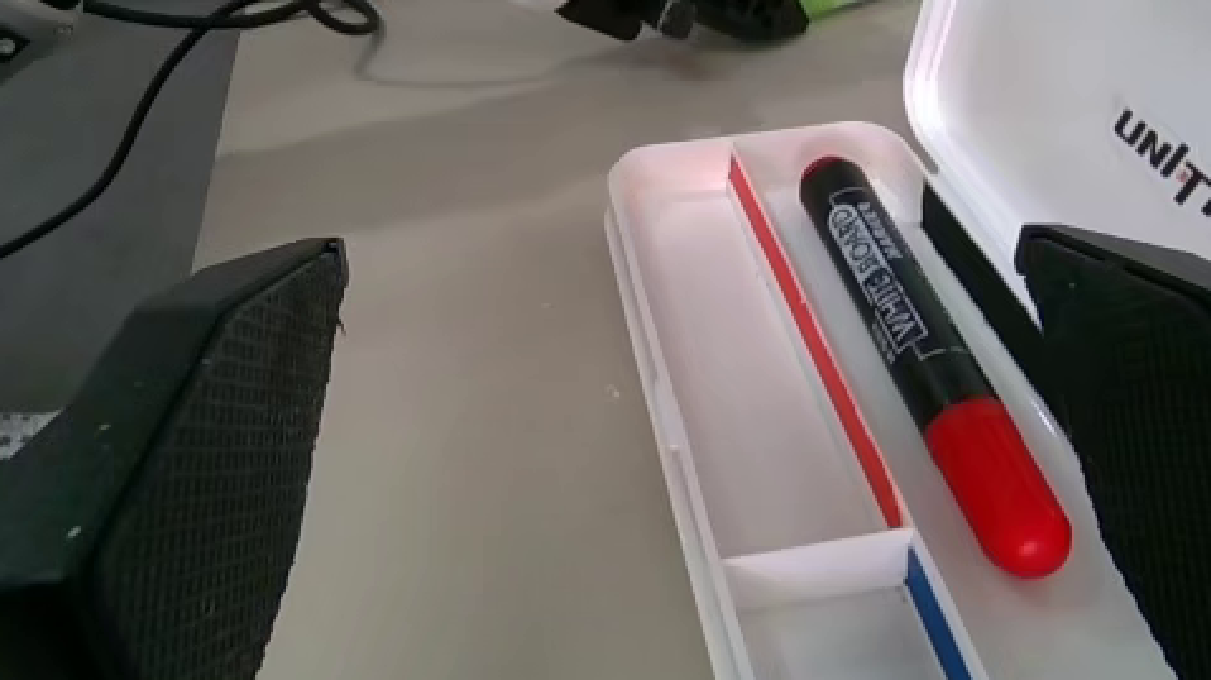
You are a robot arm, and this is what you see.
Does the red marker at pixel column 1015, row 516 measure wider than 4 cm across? No.
